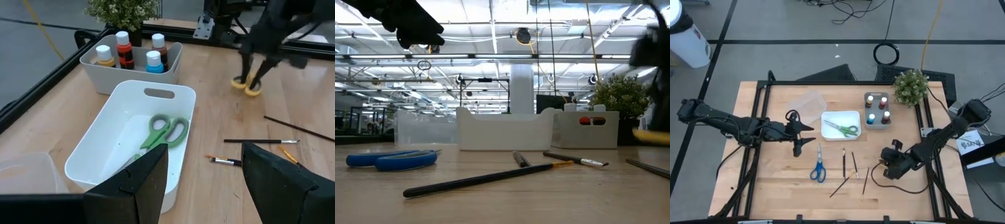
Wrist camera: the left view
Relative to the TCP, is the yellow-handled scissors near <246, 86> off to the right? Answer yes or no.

Yes.

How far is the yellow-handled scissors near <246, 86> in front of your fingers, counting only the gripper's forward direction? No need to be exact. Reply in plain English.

The approach-axis offset between the TCP and the yellow-handled scissors near <246, 86> is 35 centimeters.

